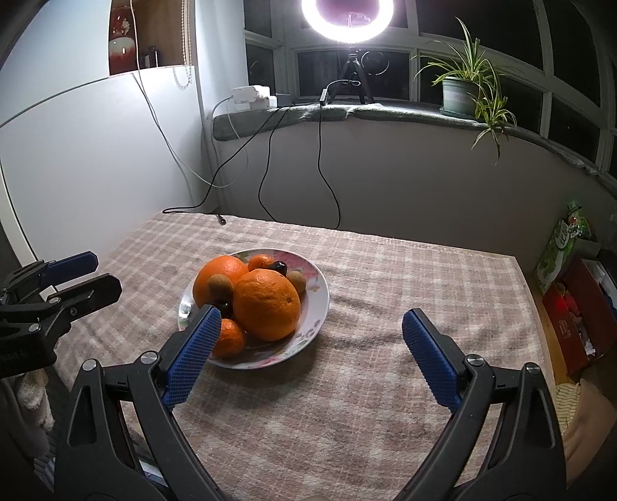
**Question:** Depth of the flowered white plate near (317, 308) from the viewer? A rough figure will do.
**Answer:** 25 cm.

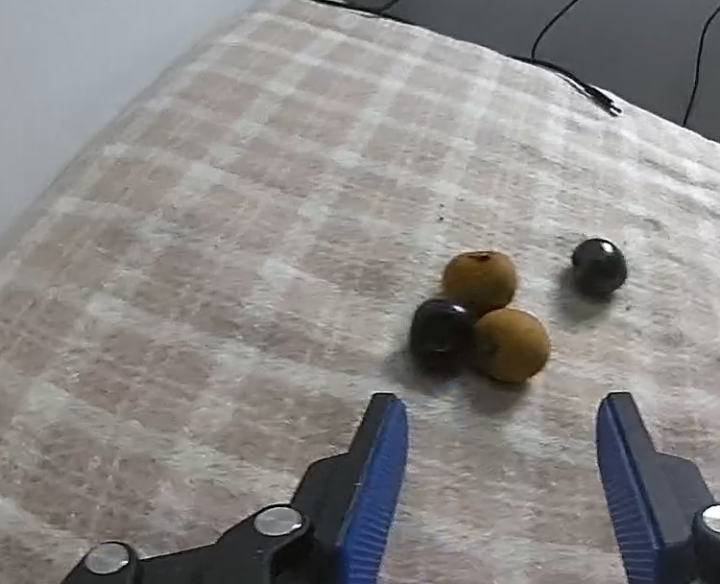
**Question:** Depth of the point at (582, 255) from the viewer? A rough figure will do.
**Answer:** 23 cm.

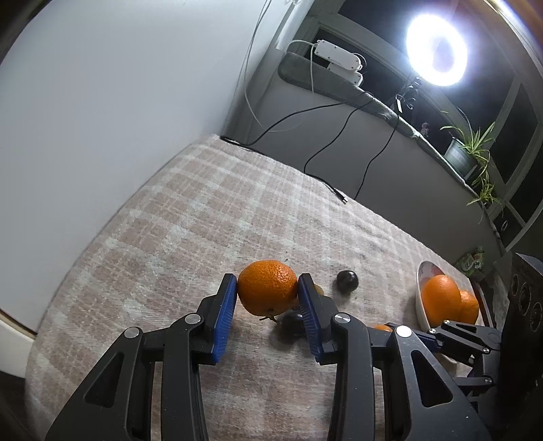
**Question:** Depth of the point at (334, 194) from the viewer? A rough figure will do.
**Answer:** 33 cm.

